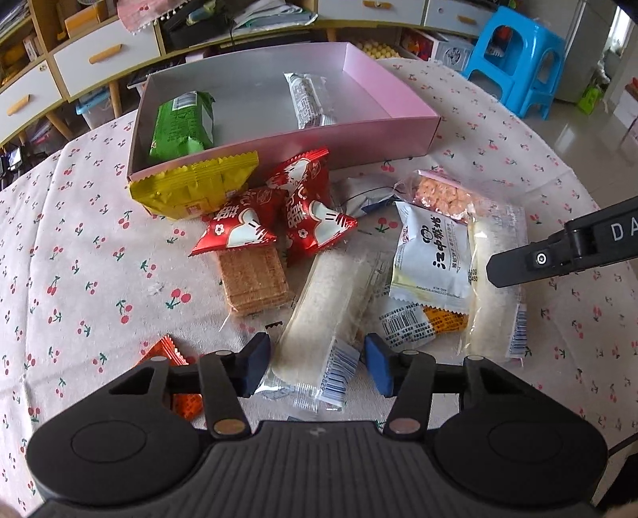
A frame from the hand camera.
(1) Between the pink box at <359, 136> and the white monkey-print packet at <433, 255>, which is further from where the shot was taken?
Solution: The pink box.
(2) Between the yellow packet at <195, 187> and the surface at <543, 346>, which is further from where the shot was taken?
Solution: The surface at <543, 346>.
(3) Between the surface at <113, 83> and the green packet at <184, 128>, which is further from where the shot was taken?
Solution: The surface at <113, 83>.
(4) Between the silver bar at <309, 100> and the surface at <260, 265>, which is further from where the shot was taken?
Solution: The silver bar at <309, 100>.
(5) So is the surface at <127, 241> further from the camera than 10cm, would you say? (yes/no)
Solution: Yes.
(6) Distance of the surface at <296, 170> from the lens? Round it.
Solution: 8in.
